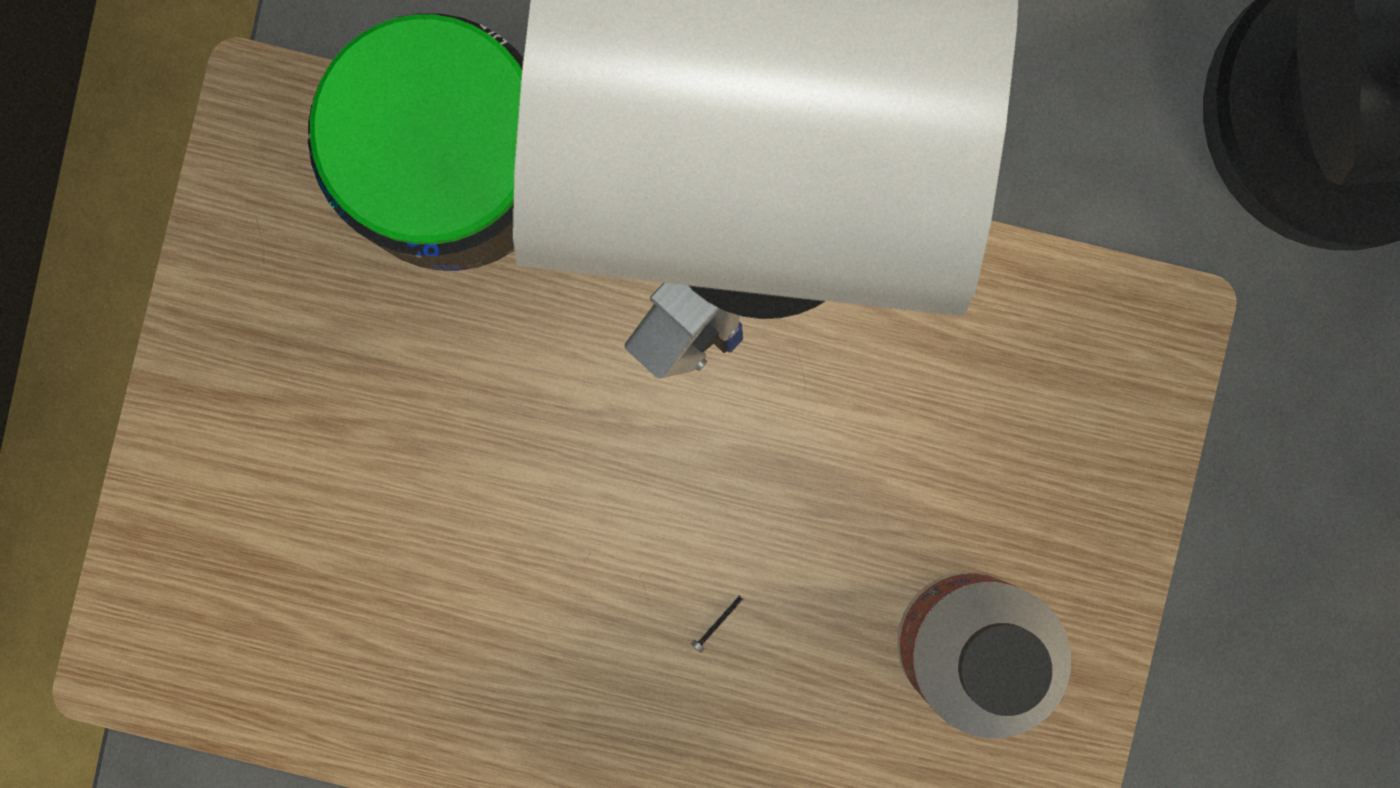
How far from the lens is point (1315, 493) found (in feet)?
3.33

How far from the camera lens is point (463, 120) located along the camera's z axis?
91.2 cm

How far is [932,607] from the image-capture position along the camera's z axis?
93.6 cm

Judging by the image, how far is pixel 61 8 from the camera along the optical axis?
1.88m

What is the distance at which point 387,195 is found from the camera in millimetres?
912

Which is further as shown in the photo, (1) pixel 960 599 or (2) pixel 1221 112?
(2) pixel 1221 112

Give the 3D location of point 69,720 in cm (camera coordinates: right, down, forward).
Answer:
(-46.2, 23.9, 195.8)

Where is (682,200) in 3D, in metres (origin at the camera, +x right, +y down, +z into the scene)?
(-0.004, -0.045, 0.616)

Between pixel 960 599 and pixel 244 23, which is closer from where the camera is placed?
pixel 960 599

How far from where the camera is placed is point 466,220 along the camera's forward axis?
91.1 cm

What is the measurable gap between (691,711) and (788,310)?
0.26m

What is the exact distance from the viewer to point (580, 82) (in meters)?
0.60

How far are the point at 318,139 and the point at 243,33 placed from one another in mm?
1091

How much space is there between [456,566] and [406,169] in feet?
0.57

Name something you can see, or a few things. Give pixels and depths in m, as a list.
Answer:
- jar (422, 139): 0.912 m

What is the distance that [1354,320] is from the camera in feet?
3.34

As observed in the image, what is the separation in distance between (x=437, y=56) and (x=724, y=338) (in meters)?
0.14

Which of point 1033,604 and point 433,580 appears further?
point 433,580
